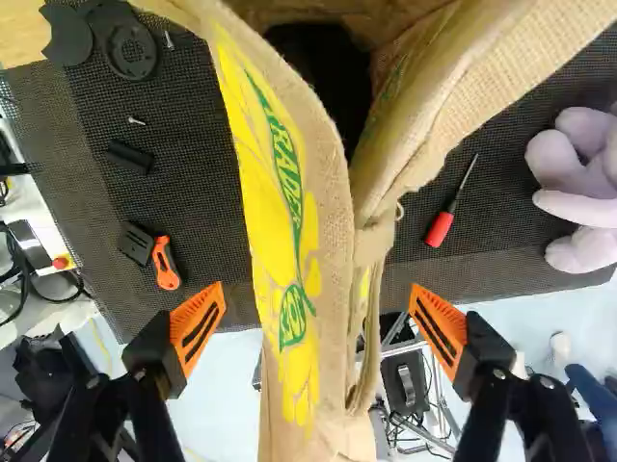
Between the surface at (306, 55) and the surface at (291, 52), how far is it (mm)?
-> 20 mm
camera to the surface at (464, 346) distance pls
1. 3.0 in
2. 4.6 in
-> 2
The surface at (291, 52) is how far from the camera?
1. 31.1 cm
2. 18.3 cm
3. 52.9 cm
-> 1
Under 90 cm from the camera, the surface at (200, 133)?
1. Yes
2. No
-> 1
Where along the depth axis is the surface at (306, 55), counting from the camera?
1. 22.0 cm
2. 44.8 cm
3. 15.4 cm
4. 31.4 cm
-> 4
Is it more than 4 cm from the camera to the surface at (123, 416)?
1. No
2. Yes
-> 2
